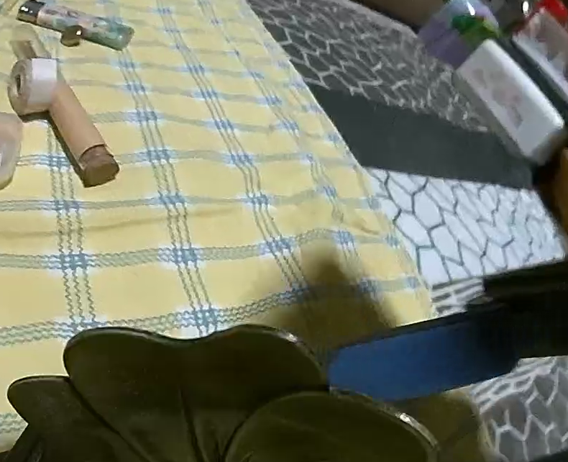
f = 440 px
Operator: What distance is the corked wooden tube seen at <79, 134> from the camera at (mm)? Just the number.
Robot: 178
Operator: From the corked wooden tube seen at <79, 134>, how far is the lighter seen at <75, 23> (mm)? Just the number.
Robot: 122
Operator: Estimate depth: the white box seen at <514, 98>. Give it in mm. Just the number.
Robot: 531
